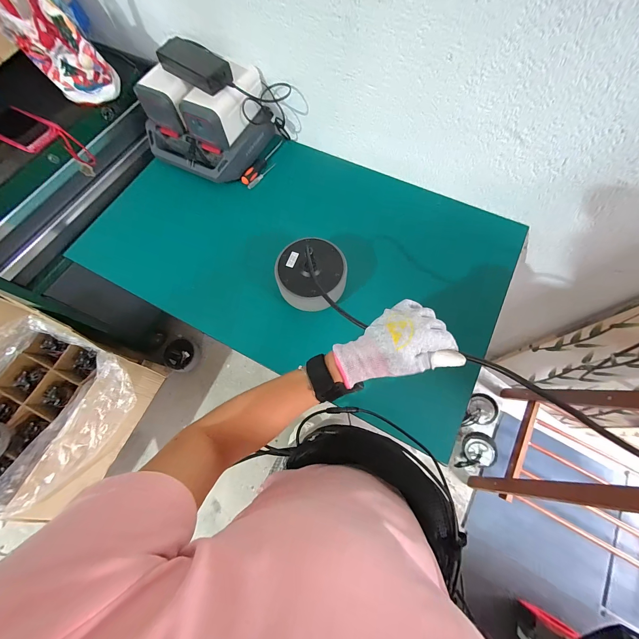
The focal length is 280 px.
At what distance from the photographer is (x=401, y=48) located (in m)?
0.522

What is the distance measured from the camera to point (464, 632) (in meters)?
0.171

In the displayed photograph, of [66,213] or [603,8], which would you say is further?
[66,213]

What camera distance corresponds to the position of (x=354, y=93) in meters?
0.631

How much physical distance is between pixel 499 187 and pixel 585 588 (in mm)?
1474

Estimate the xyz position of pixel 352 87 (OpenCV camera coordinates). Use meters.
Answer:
(0.072, -0.514, 0.625)

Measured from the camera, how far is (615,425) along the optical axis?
1032 mm

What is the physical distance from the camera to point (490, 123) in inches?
21.82

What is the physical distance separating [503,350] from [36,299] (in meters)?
1.593

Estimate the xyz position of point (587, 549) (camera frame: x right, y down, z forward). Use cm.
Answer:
(99.1, 85.1, 104.2)

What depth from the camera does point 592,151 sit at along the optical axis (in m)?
0.518

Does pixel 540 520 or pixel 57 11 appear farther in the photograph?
pixel 540 520

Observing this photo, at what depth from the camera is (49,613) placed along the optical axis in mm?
109

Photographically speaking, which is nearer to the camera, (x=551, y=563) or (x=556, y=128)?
(x=556, y=128)

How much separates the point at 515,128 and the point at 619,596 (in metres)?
1.627

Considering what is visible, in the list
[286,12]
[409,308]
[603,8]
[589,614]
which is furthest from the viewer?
[589,614]

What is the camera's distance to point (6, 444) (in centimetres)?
86.0

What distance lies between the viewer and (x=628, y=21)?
15.08 inches

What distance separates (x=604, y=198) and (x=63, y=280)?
136.1cm

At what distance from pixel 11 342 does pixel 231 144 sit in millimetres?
995

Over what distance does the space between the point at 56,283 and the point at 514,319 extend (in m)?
1.527

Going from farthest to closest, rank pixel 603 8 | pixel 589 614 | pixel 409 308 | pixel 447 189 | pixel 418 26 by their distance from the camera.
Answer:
pixel 589 614 → pixel 447 189 → pixel 418 26 → pixel 603 8 → pixel 409 308

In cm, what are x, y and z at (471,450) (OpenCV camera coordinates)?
(61.9, 53.4, 114.9)
